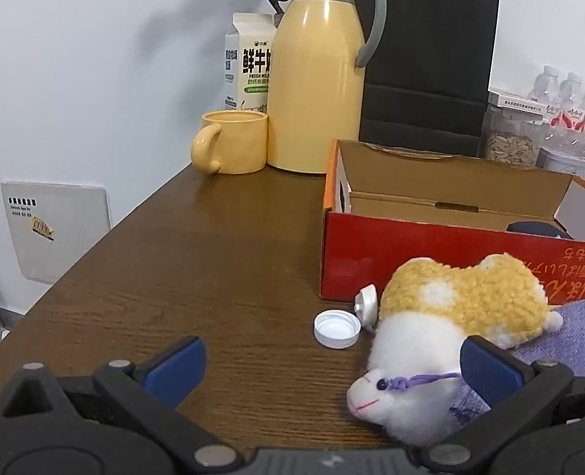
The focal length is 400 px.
**The point at (458, 55) is how far from the camera (inches)? Reply in plain English.**
Looks like 22.8 in.

**The point at (407, 365) is how far from the camera (inches)? Reply in plain English.**
Looks like 7.0 in.

**The point at (403, 377) is how far from the camera (inches)? Reply in plain English.**
Looks like 6.7 in.

**The point at (299, 304) is how far from the camera (inches)? Reply in plain English.**
Looks like 11.4 in.

**The point at (544, 191) is how far from the camera (inches)? Reply in plain English.**
Looks like 17.6 in.

**The point at (22, 128) is how far from the camera (inches)? Reply in plain English.**
Looks like 34.9 in.

**What is the true 3D distance from the point at (22, 128) to the point at (403, 377) (inches)? Reply in plain English.**
Somewhere around 44.6 in.

**What's the camera depth reading for the point at (184, 141) (inches)? Reply in plain English.**
I'd say 33.2 in.

